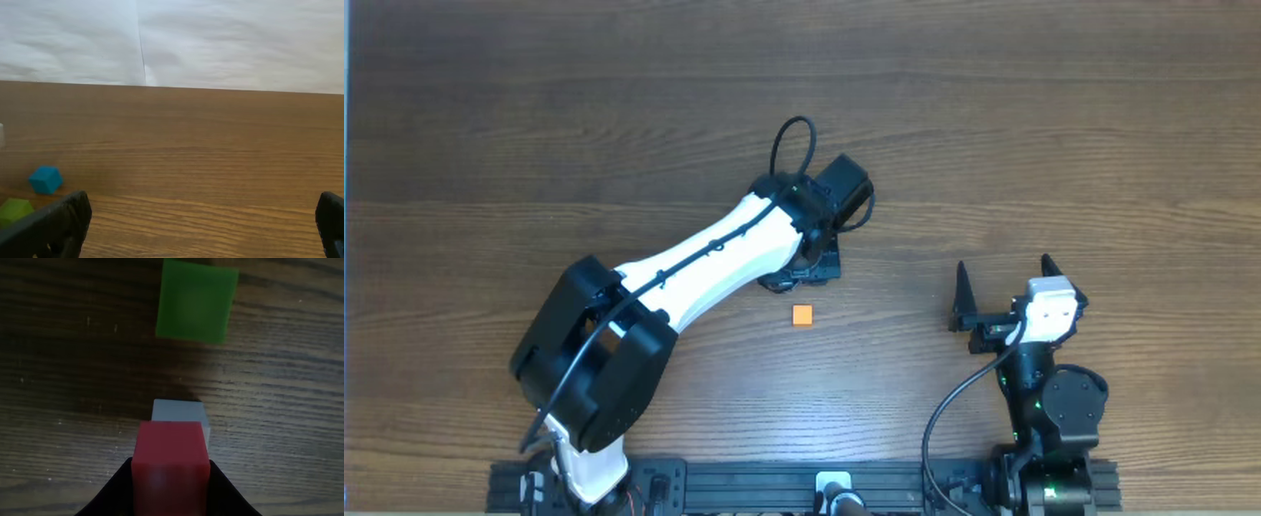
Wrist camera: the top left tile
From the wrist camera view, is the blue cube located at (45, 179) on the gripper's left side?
yes
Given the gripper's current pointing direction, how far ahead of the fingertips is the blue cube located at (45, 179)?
7 inches
